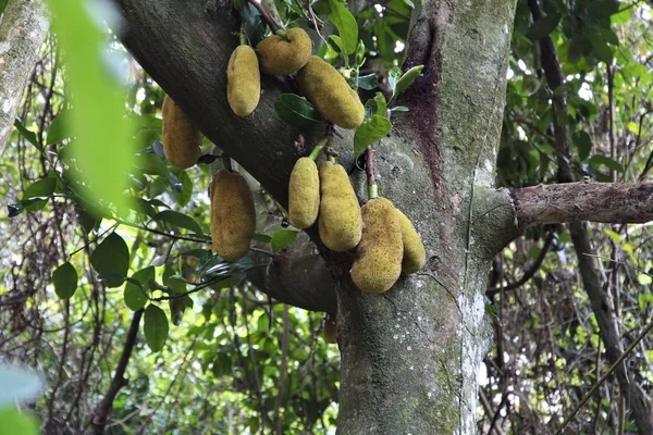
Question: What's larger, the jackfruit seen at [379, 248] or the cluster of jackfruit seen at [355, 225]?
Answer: Physically, out of the cluster of jackfruit seen at [355, 225] and the jackfruit seen at [379, 248], the larger is the cluster of jackfruit.

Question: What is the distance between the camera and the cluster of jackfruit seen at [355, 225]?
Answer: The distance between the lens and the cluster of jackfruit seen at [355, 225] is 3.65 m.

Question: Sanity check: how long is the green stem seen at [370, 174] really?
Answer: Lengthwise, the green stem seen at [370, 174] comes in at around 0.19 m.

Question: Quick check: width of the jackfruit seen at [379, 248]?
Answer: Width-wise, the jackfruit seen at [379, 248] comes in at 0.15 m.

